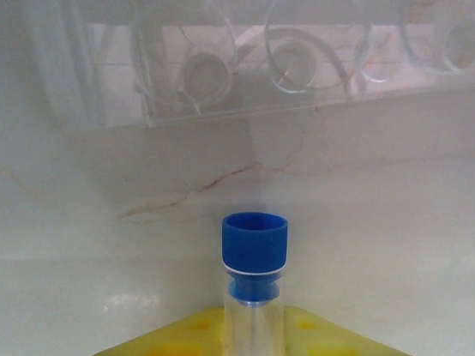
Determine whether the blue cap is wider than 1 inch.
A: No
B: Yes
A

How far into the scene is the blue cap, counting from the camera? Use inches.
3 inches

